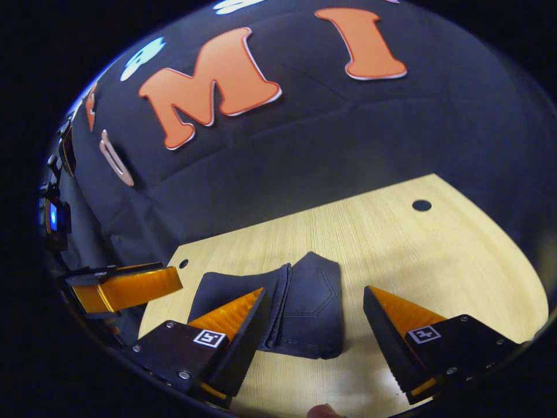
From where the picture was taken, the spot at pixel (346, 197) is about 0.56 m away.
A string stretched from the spot at pixel (441, 195) to the spot at pixel (235, 127) would measure 0.59 m.
Along the camera's viewing axis, the spot at pixel (445, 224) is 0.29 m out.
The actual distance between the spot at pixel (318, 95) and the spot at pixel (217, 88) is close to 0.24 m.
For the spot at pixel (318, 95) versus the spot at pixel (235, 127), the deeper object is the spot at pixel (235, 127).
Between the spot at pixel (441, 195) and the spot at pixel (393, 283), the one that lies farther from the camera is the spot at pixel (441, 195).
Along the camera's viewing axis, the spot at pixel (217, 88) is 0.34 m out.
Taking depth into account, the spot at pixel (445, 224) and the spot at pixel (346, 197) are 0.32 m apart.
